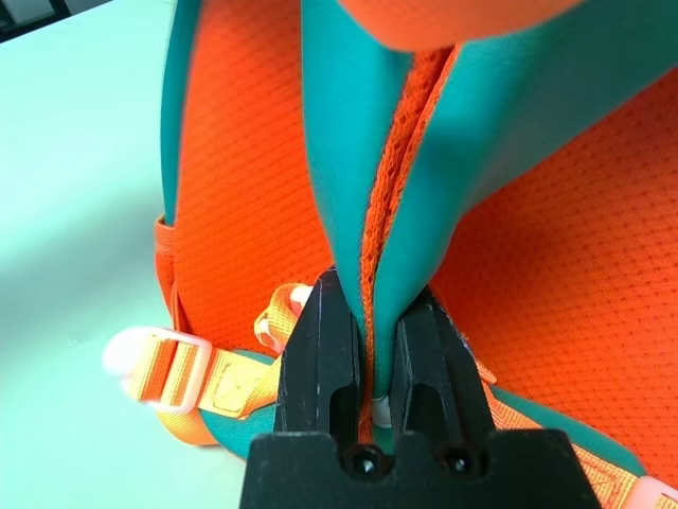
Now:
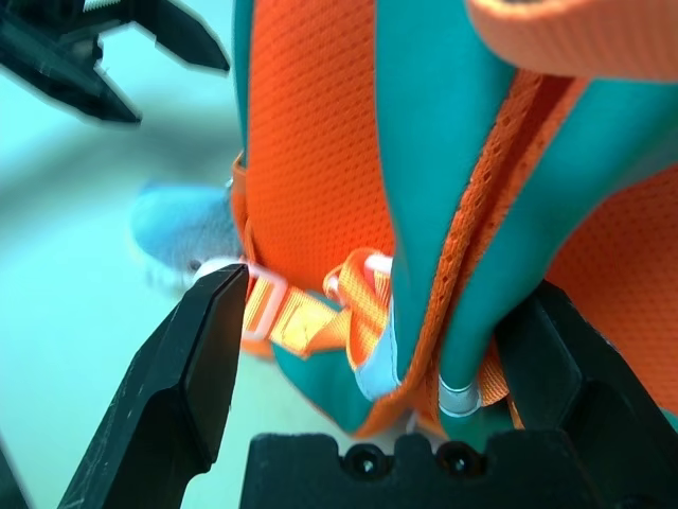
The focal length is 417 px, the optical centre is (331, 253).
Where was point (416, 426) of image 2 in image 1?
hidden
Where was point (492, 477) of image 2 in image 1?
on the gripper
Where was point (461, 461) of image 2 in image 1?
on the gripper
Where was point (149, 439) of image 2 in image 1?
on the gripper
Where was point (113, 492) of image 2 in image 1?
on the gripper
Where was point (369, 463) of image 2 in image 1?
on the gripper
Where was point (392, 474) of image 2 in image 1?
on the gripper
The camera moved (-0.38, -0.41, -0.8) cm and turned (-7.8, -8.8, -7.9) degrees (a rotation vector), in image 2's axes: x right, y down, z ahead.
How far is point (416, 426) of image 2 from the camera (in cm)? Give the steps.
Same point in image 1: hidden, so can't triangulate
Depth by eye ≈ 21.7 cm
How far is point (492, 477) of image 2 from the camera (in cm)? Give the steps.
Same point in image 1: it moves with the camera, so can't triangulate
Depth by eye ≈ 5.7 cm
